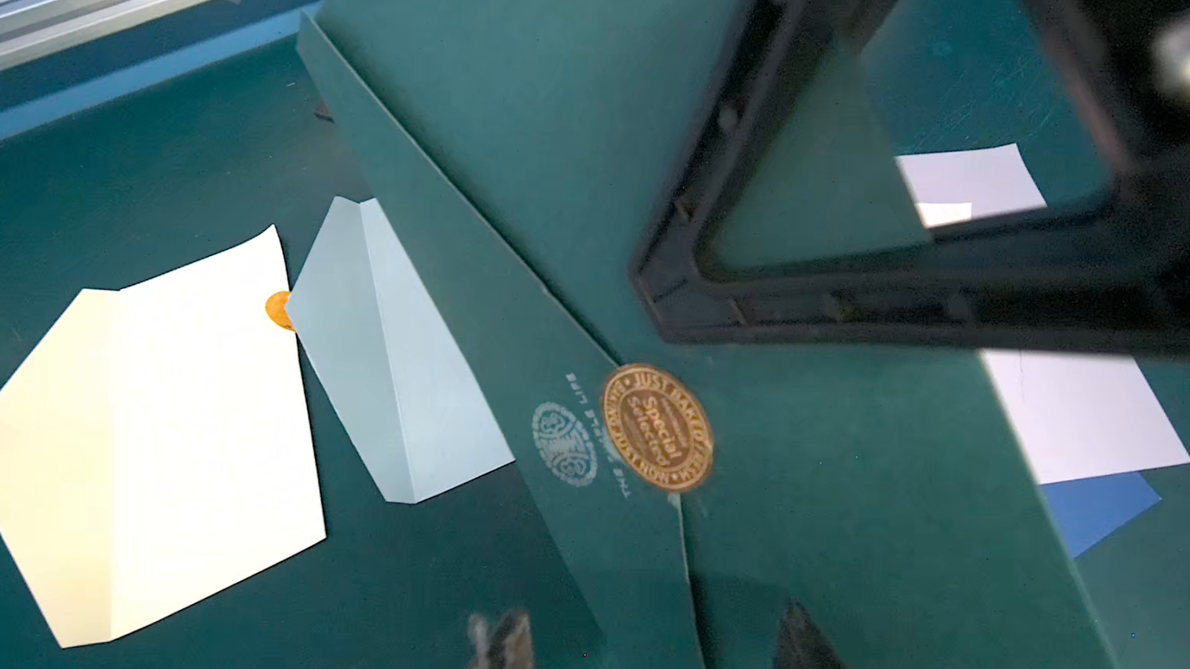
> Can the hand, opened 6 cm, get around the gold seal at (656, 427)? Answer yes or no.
Yes
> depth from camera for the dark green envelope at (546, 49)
100 mm
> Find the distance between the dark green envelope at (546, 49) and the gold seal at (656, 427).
73 mm
